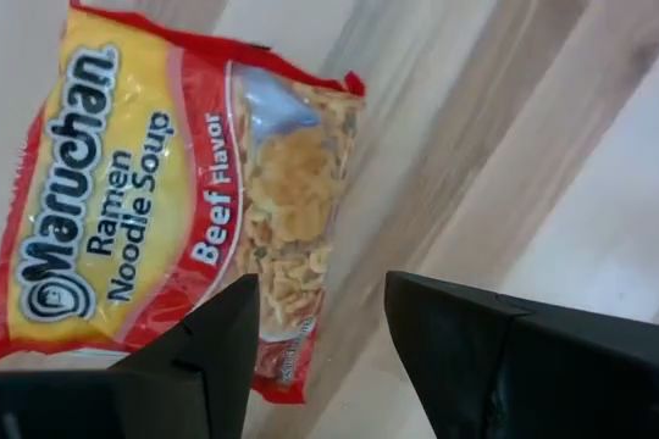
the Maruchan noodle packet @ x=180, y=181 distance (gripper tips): 66 millimeters
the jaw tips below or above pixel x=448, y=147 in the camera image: below
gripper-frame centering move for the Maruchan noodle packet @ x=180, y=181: left 48 millimeters, up 22 millimeters
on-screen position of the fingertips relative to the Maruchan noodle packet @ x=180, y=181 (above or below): below
